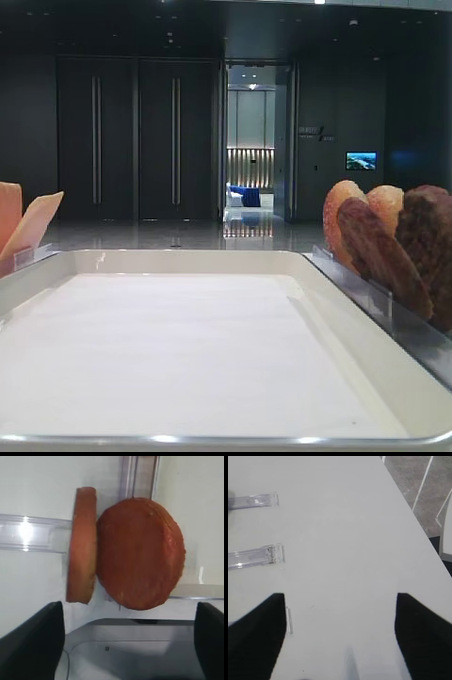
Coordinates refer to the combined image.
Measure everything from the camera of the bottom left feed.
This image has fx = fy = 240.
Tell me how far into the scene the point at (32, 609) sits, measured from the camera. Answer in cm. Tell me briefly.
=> The depth is 26.9 centimeters.
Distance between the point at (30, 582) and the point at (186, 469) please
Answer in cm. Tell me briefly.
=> It comes to 20.5 centimeters.
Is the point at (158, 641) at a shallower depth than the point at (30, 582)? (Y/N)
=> N
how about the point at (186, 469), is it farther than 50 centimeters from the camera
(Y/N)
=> N
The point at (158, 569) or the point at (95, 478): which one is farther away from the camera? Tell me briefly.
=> I'd go with the point at (95, 478).
